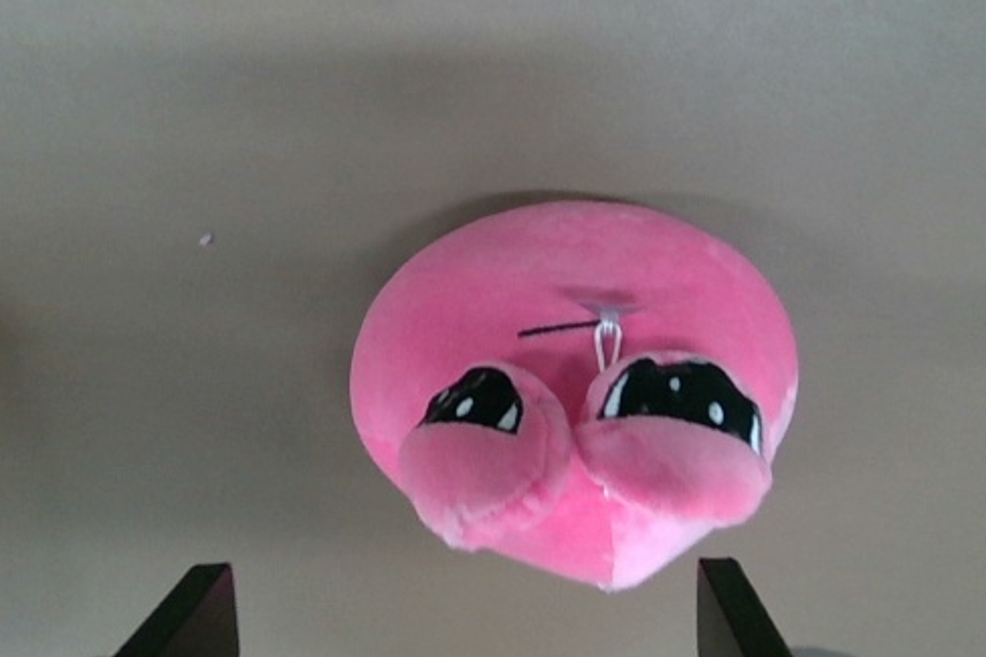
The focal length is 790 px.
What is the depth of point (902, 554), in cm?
43.2
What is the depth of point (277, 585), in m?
0.474
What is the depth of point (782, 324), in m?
0.320
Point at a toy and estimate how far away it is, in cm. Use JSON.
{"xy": [576, 389], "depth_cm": 25.2}
